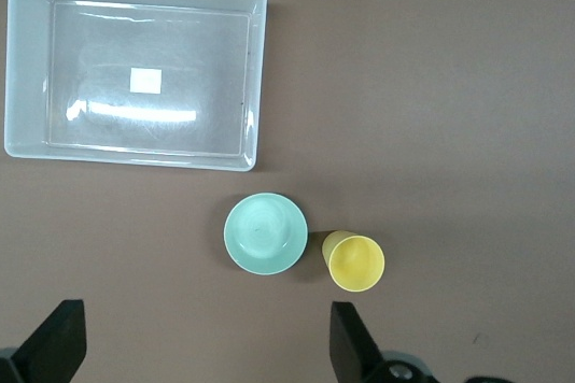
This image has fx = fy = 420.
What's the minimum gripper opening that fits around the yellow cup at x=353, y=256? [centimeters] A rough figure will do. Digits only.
7
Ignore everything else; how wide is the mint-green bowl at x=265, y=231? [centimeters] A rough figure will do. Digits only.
12
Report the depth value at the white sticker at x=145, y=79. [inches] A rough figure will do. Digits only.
24
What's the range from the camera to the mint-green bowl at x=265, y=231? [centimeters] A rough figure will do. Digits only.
64
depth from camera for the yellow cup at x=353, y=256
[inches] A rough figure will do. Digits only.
24
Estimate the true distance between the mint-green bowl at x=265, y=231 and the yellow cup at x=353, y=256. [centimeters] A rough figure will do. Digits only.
14
